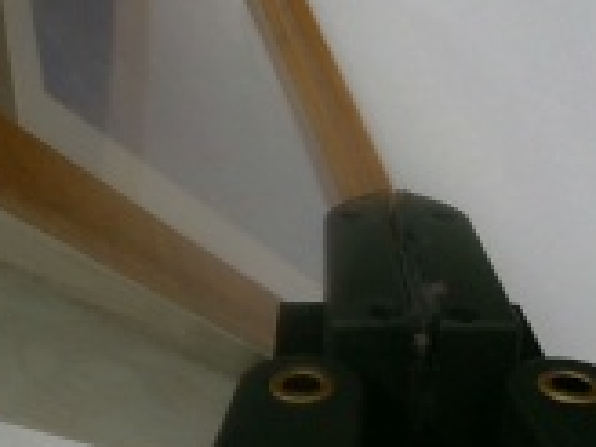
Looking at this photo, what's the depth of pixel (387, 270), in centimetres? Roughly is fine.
About 9 centimetres.
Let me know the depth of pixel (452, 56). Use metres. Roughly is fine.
About 0.30 metres.
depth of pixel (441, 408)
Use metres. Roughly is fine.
About 0.08 metres.
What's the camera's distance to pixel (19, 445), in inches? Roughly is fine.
About 9 inches.
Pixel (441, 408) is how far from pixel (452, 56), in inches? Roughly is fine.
About 9 inches.
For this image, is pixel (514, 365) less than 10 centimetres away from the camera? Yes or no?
Yes.
